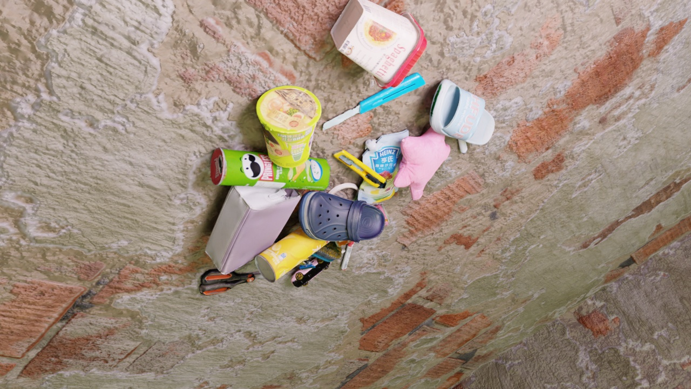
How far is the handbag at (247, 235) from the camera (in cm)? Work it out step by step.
Edge pixels: (270, 188), (222, 273)
Actual span parallel to the image plane: about 20.7 cm
Span in the image = sqrt((270 - 222)^2 + (273 - 188)^2) = 98 px
Focal length: about 500 px
Distance from the camera = focal length * actual span / span in the image = 500 * 20.7 / 98 = 105.6 cm
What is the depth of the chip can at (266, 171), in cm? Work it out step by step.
Edge pixels: (210, 166), (330, 173)
Actual span parallel to the image plane: about 23.7 cm
Span in the image = sqrt((330 - 210)^2 + (173 - 166)^2) = 120 px
Distance from the camera = focal length * actual span / span in the image = 500 * 23.7 / 120 = 98.8 cm
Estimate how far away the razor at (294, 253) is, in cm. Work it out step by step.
Edge pixels: (277, 266), (316, 240)
Actual span parallel to the image plane: about 11.8 cm
Span in the image = sqrt((316 - 277)^2 + (266 - 240)^2) = 47 px
Distance from the camera = focal length * actual span / span in the image = 500 * 11.8 / 47 = 125.5 cm
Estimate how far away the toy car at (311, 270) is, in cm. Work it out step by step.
Edge pixels: (294, 286), (327, 261)
Actual span parallel to the image plane: about 11.1 cm
Span in the image = sqrt((327 - 294)^2 + (286 - 261)^2) = 41 px
Distance from the camera = focal length * actual span / span in the image = 500 * 11.1 / 41 = 135.4 cm
